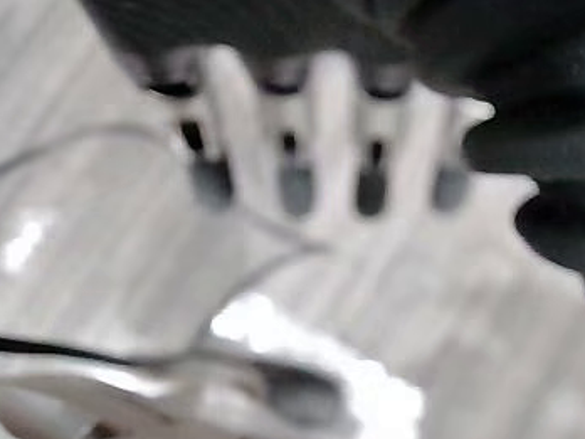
Point (258, 5) appears at a camera distance of 3.1 inches.
Relative to point (495, 147), point (229, 264) is further back by 21.7 inches.
Measured from the camera, point (12, 234) is 25.8 inches away.
